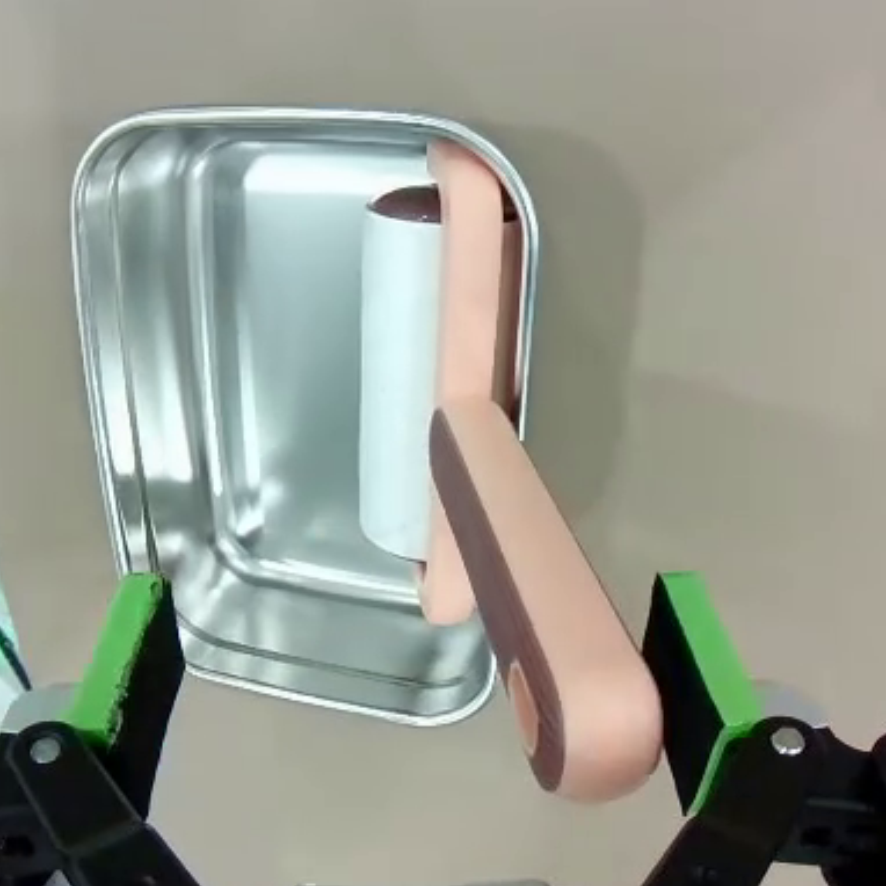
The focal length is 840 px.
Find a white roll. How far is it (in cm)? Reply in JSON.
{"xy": [404, 221], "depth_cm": 20.6}
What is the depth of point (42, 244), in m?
0.289
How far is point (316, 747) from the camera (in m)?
0.349
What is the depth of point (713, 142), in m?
0.227
